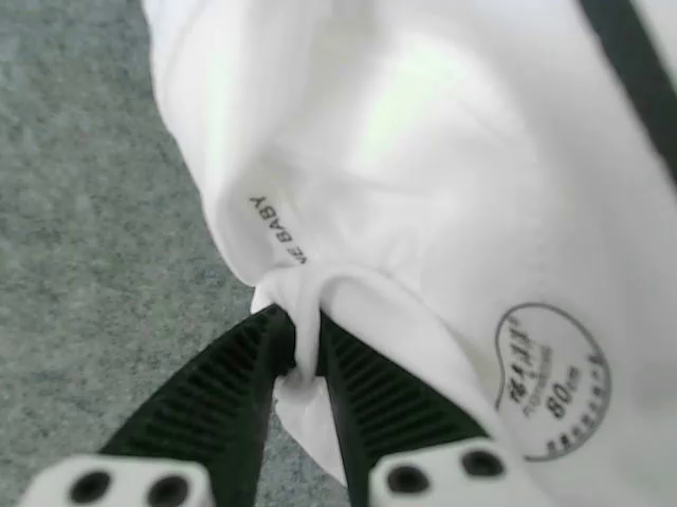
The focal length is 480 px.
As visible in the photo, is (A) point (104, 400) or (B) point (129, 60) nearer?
(B) point (129, 60)

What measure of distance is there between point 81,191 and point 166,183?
19 millimetres

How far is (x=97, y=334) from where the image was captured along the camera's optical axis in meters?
0.121

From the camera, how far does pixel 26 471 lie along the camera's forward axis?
141 millimetres

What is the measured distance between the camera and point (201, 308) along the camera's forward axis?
117 millimetres

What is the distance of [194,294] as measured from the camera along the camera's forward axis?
0.115 m

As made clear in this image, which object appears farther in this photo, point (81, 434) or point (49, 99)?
point (81, 434)

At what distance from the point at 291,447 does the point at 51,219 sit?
8.5cm

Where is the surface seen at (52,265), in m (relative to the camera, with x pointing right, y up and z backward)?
(-0.066, -0.004, -0.113)

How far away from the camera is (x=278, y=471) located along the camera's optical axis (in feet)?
0.453

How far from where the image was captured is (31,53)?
0.095 m

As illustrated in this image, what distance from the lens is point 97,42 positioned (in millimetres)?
94

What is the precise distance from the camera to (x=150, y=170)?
103mm

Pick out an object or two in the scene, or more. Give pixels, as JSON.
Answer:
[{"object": "white shirt", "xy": [444, 158]}]

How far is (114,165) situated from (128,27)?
2.8 cm

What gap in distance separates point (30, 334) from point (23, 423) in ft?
0.102

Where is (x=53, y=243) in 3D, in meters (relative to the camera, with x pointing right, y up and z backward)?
(-0.064, 0.001, -0.111)
